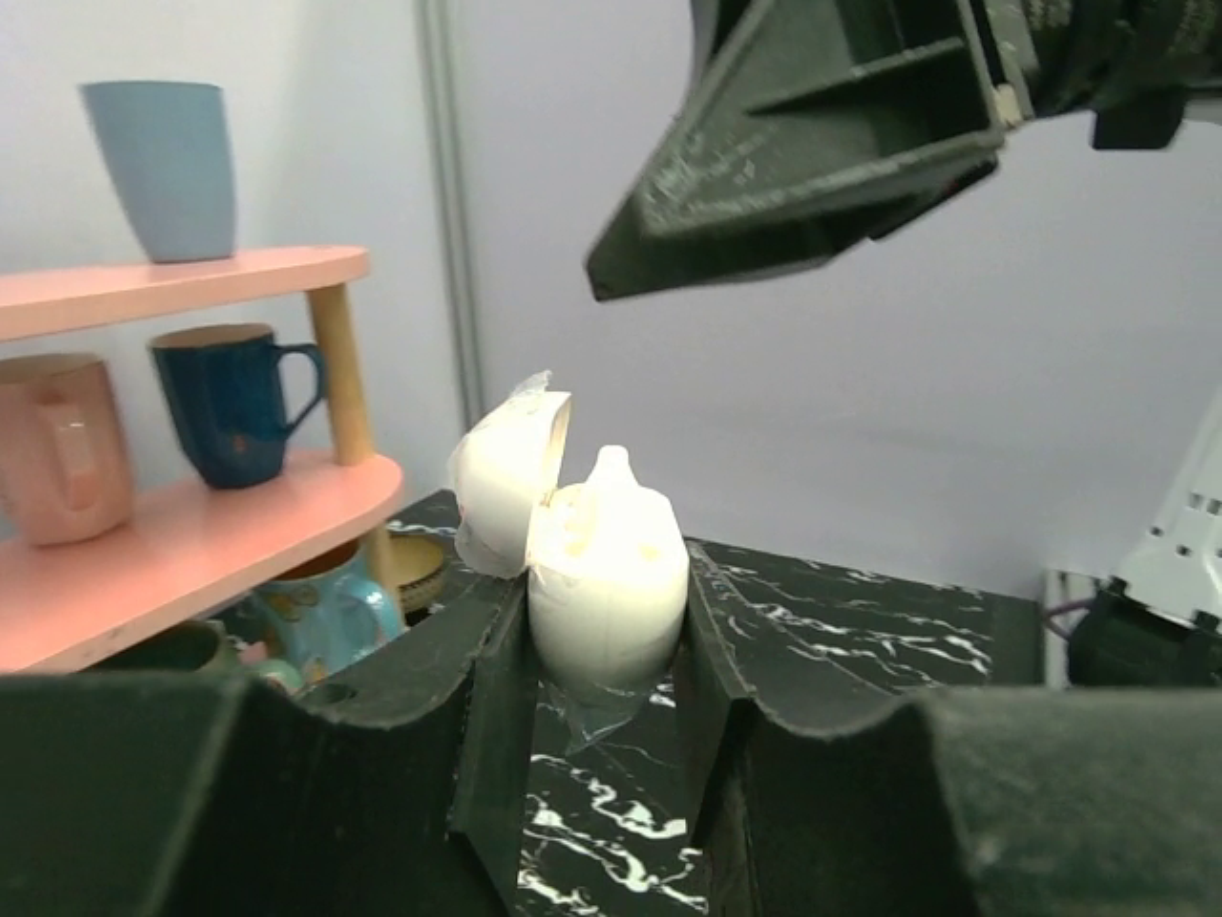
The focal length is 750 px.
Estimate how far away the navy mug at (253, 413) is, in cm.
54.8
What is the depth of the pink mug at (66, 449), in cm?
47.3
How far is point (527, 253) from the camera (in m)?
0.933
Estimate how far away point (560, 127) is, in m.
0.858
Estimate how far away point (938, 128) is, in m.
0.168
